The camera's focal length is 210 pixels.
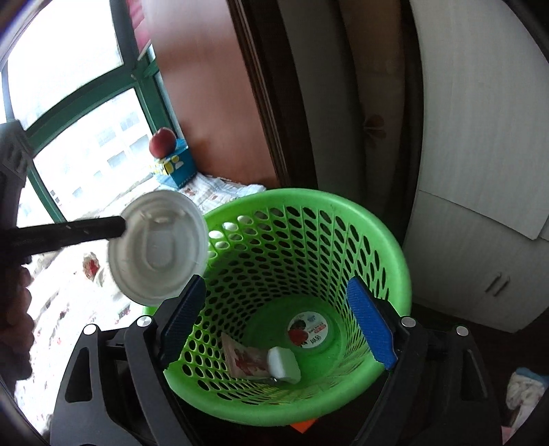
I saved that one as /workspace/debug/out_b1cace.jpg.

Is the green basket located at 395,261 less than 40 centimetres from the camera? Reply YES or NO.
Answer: YES
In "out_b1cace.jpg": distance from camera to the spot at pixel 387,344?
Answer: 6.4 centimetres
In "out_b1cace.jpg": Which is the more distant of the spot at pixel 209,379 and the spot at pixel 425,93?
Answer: the spot at pixel 425,93
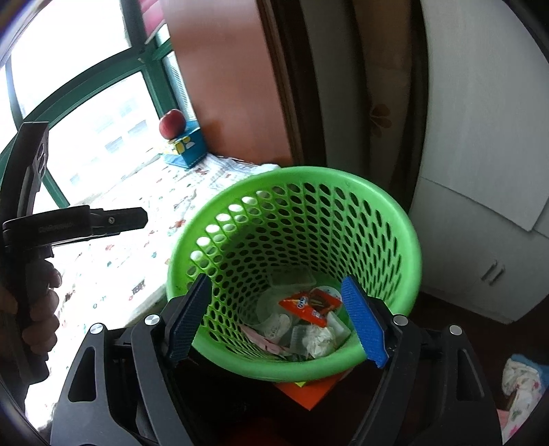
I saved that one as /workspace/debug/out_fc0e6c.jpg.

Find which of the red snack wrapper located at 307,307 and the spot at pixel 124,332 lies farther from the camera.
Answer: the red snack wrapper located at 307,307
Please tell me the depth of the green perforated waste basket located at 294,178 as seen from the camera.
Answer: 30.6 centimetres
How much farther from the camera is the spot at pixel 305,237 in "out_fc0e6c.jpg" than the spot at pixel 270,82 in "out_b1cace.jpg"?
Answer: 12.2 centimetres
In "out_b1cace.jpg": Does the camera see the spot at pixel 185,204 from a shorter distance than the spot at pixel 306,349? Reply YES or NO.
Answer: YES
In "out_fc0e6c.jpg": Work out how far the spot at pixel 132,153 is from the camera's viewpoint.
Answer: 75.8 centimetres
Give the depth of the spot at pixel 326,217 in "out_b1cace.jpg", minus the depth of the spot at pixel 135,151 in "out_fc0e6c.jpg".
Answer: -49.7 centimetres
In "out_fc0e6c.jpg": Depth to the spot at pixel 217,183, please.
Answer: 43.0 centimetres
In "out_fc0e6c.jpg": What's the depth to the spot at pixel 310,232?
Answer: 36.5 centimetres
